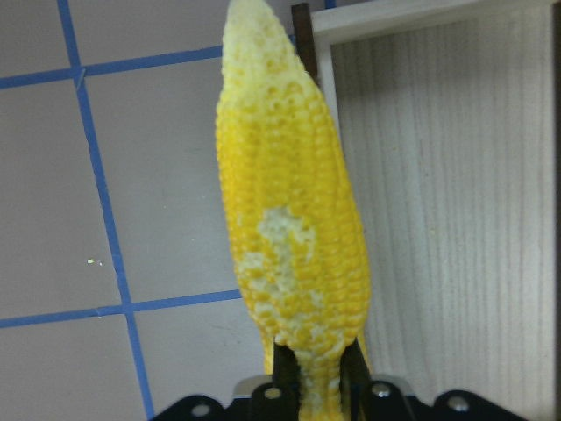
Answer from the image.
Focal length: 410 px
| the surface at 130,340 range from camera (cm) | 44 |
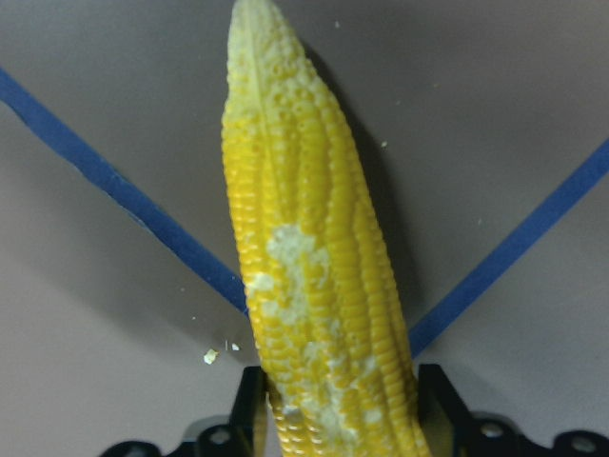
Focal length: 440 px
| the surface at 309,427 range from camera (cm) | 14 |
